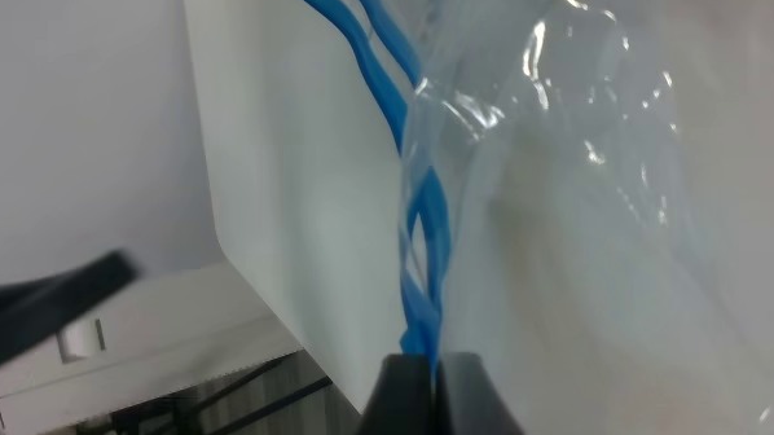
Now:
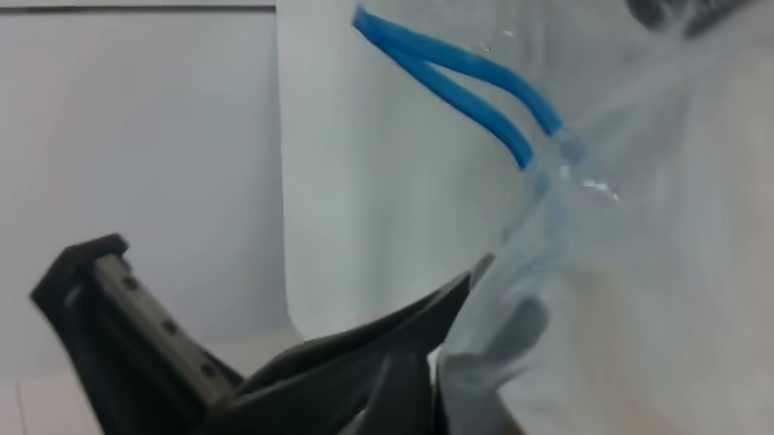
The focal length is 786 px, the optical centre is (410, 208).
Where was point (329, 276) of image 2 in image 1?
[251, 200]
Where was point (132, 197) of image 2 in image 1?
[38, 130]
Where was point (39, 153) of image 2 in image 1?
out of view
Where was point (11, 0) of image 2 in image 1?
out of view
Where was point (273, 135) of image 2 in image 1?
[185, 56]
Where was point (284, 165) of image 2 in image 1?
[198, 87]
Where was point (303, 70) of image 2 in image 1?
out of view
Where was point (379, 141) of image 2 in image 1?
[284, 50]
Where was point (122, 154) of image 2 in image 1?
[21, 84]
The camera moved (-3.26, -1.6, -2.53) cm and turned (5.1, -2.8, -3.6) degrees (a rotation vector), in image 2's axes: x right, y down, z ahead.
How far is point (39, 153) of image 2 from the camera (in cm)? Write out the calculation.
Match in image 1: out of view, so can't triangulate
Depth by eye ≈ 78.0 cm
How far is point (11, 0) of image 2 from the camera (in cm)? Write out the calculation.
Match in image 1: out of view, so can't triangulate
Depth by eye ≈ 72.1 cm
